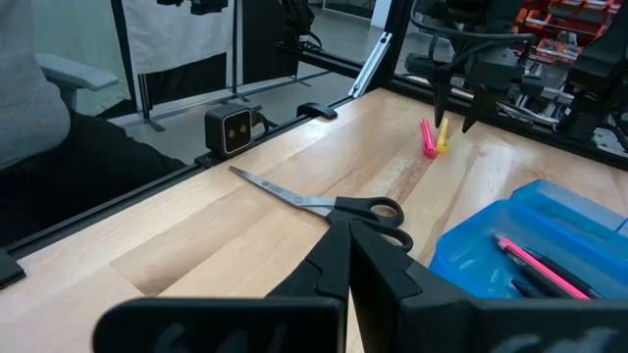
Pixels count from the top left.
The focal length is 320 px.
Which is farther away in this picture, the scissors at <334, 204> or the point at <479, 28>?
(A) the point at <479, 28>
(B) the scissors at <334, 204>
(A) the point at <479, 28>
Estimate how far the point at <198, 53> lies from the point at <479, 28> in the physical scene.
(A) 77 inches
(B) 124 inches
(A) 77 inches
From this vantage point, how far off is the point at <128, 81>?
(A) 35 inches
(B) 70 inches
(B) 70 inches
